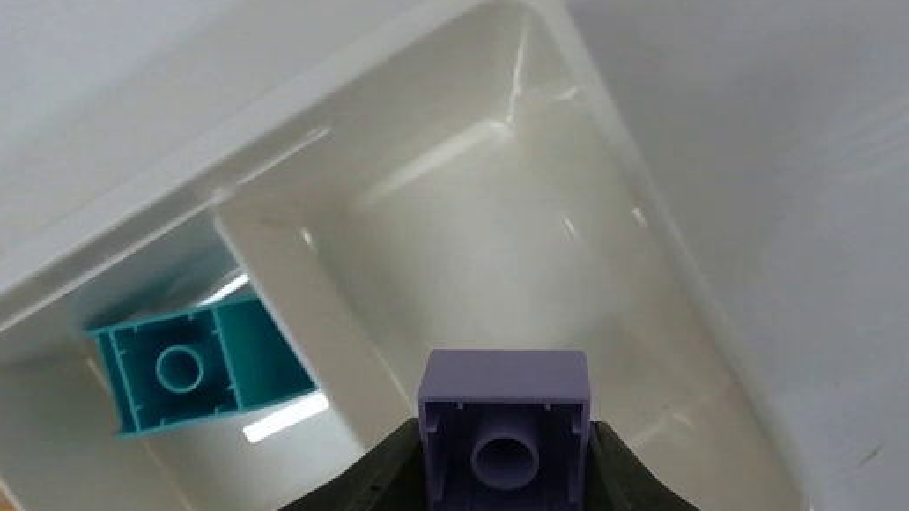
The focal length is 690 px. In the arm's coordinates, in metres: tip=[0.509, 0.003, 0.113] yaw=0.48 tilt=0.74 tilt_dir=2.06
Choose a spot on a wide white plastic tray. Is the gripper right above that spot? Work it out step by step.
Wide white plastic tray: pixel (686, 284)
Going straight down, the gripper lands at: (506, 438)
Gap right in the picture ≈ 0.039 m
Gap up in the picture ≈ 0.033 m
Picture right, in the arm's axes = (cos(yaw), sin(yaw)) = (cos(0.48), sin(0.48)) = (0.887, 0.462)
Picture up, in the arm's axes = (-sin(yaw), cos(yaw)) = (-0.462, 0.887)
Move = gap right × picture right + gap up × picture up = 0.039 × (0.887, 0.462) + 0.033 × (-0.462, 0.887) = (0.019, 0.047) m
Goal = tip + move = (0.509, 0.003) + (0.019, 0.047) = (0.528, 0.050) m
Length of the move = √(0.019² + 0.047²) = 0.051 m
Lined up (within 0.02 m)? 0.051 ≥ 0.02, so no
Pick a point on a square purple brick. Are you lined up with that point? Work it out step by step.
Square purple brick: pixel (504, 434)
Going straight down, the gripper lands at: (506, 438)
Gap right in the picture ≈ 0.001 m
Gap up in the picture ≈ 0.006 m
Picture right, in the arm's axes = (cos(yaw), sin(yaw)) = (cos(0.48), sin(0.48)) = (0.887, 0.462)
Picture up, in the arm's axes = (-sin(yaw), cos(yaw)) = (-0.462, 0.887)
Move = gap right × picture right + gap up × picture up = 0.001 × (0.887, 0.462) + 0.006 × (-0.462, 0.887) = (-0.002, 0.006) m
Goal = tip + move = (0.509, 0.003) + (-0.002, 0.006) = (0.507, 0.009) m
Length of the move = √((-0.002)² + 0.006²) = 0.006 m
Lined up (within 0.02 m)? 0.006 < 0.02, so yes
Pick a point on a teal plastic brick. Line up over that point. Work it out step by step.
Teal plastic brick: pixel (185, 377)
Going straight down, the gripper lands at: (506, 438)
Gap right in the picture ≈ -0.094 m
Gap up in the picture ≈ 0.005 m
Picture right, in the arm's axes = (cos(yaw), sin(yaw)) = (cos(0.48), sin(0.48)) = (0.887, 0.462)
Picture up, in the arm's axes = (-sin(yaw), cos(yaw)) = (-0.462, 0.887)
Move = gap right × picture right + gap up × picture up = -0.094 × (0.887, 0.462) + 0.005 × (-0.462, 0.887) = (-0.086, -0.039) m
Goal = tip + move = (0.509, 0.003) + (-0.086, -0.039) = (0.423, -0.036) m
Length of the move = √((-0.086)² + (-0.039)²) = 0.094 m
Lined up already (within 0.02 m)? 0.094 ≥ 0.02, so no
